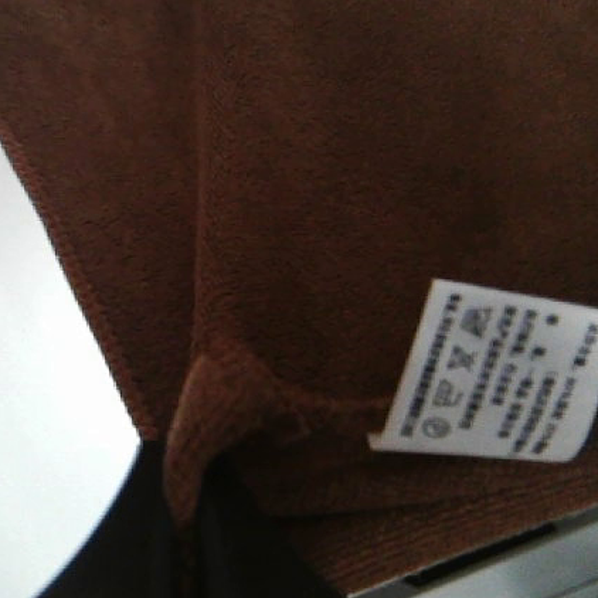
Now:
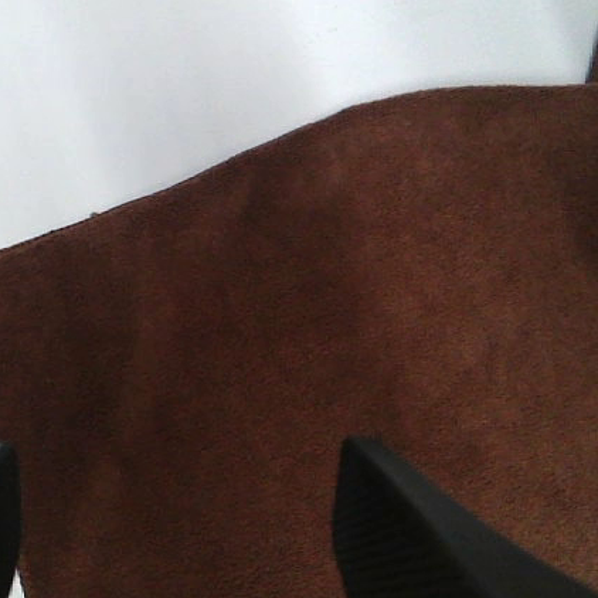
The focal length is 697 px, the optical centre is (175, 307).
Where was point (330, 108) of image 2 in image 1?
out of view
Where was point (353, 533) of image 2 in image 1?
on the gripper
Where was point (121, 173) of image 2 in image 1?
out of view
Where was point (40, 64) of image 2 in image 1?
out of view
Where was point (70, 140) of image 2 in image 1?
out of view
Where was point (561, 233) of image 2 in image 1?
out of view
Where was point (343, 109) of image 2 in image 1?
out of view
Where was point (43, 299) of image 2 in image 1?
out of view
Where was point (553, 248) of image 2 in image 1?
out of view
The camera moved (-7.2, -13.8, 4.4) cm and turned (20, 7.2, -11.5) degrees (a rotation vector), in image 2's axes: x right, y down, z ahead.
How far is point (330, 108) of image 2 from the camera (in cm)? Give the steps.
Same point in image 1: out of view, so can't triangulate
Depth ≈ 28.6 cm
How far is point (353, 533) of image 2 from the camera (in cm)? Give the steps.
Same point in image 1: it moves with the camera, so can't triangulate
Depth ≈ 11.2 cm
